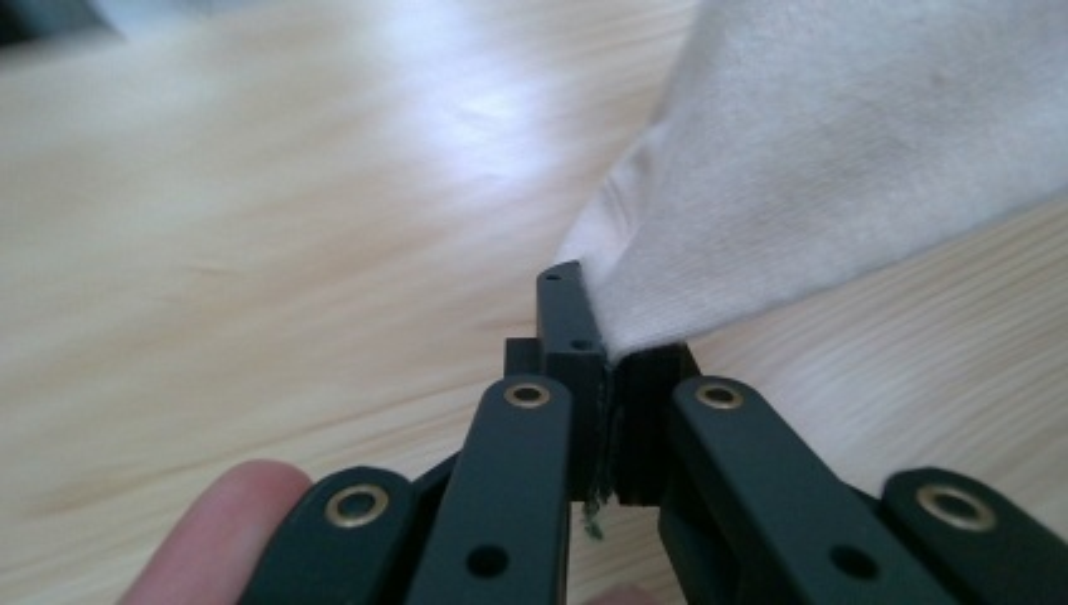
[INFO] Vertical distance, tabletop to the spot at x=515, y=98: 0 millimeters
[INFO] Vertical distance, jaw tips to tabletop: 32 millimeters
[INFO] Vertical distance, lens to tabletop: 128 millimeters
